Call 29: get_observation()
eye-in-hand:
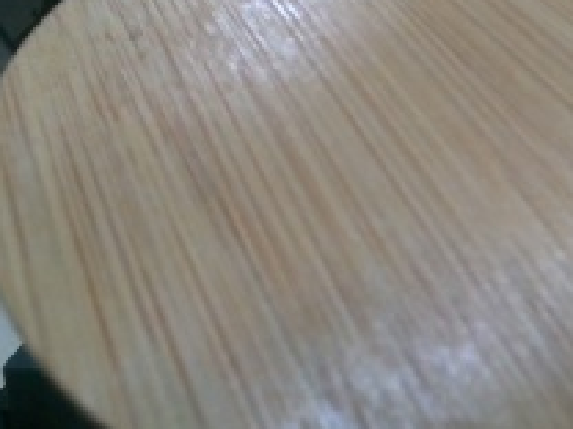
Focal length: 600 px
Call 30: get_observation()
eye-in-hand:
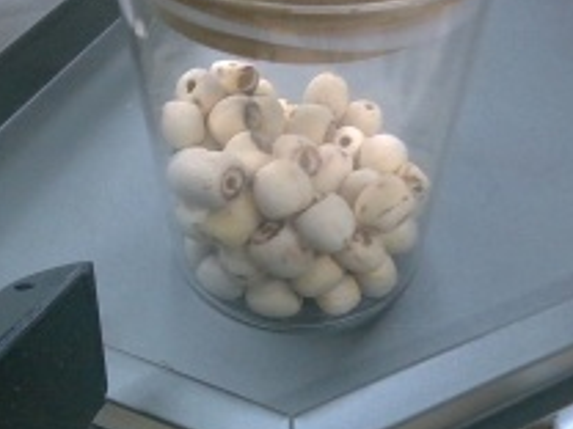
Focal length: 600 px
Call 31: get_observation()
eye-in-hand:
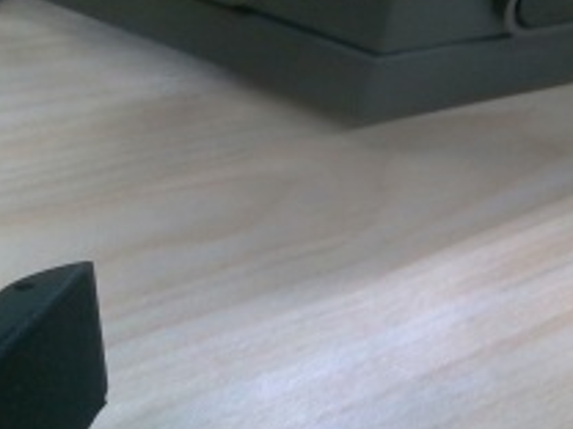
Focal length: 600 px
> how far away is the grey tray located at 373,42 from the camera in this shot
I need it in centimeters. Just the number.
13.2
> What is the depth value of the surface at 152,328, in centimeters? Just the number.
13.5
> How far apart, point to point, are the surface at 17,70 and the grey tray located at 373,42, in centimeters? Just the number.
11.3
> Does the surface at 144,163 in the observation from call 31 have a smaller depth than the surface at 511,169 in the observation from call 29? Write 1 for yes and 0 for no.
0
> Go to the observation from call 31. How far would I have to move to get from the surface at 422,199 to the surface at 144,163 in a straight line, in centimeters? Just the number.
7.7
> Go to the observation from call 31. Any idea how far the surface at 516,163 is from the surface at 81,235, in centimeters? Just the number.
12.6
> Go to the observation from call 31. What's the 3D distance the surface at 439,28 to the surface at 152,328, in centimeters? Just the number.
9.3
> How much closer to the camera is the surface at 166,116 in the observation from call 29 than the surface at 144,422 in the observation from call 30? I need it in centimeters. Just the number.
3.7
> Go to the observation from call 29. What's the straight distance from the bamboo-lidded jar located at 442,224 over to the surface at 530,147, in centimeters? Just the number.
1.4
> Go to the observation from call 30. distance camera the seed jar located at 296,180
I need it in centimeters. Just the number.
11.0
